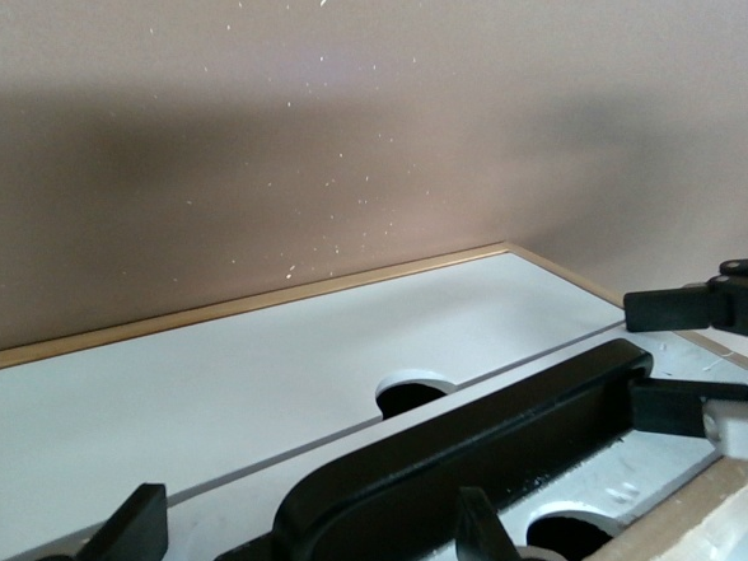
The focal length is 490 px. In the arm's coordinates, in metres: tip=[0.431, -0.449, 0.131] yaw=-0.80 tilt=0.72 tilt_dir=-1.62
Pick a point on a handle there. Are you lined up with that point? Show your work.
Handle there: at (311, 560)
Going straight down, the gripper lands at: (313, 497)
Error right in the picture ~ -0.014 m
Error up in the picture ~ 0.014 m (measured parallel to the ground, though from here the point appears below the landing spot)
Picture right, in the arm's axes = (cos(yaw), sin(yaw)) = (cos(-0.80), sin(-0.80)) = (0.697, -0.717)
Picture up, in the arm's axes = (-sin(yaw), cos(yaw)) = (0.717, 0.697)
Move = error right * picture right + error up * picture up = -0.014 * (0.697, -0.717) + 0.014 * (0.717, 0.697) = (0.000, 0.020) m
Goal = tip + move = (0.431, -0.449) + (0.000, 0.020) = (0.431, -0.429) m
Distance to move = sqrt(0.000**2 + 0.020**2) = 0.02000 m
Lined up (within 0.02 m)? 0.02000 >= 0.02, so no
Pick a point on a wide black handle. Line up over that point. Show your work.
Wide black handle: at (468, 445)
Going straight down, the gripper lands at: (313, 497)
Error right in the picture ~ 0.045 m
Error up in the picture ~ 0.019 m
Picture right, in the arm's axes = (cos(yaw), sin(yaw)) = (cos(-0.80), sin(-0.80)) = (0.697, -0.717)
Picture up, in the arm's axes = (-sin(yaw), cos(yaw)) = (0.717, 0.697)
Move = error right * picture right + error up * picture up = 0.045 * (0.697, -0.717) + 0.019 * (0.717, 0.697) = (0.045, -0.019) m
Goal = tip + move = (0.431, -0.449) + (0.045, -0.019) = (0.476, -0.468) m
Distance to move = sqrt(0.045**2 + (-0.019)**2) = 0.049 m
Already lined up (within 0.02 m)? 0.049 >= 0.02, so no
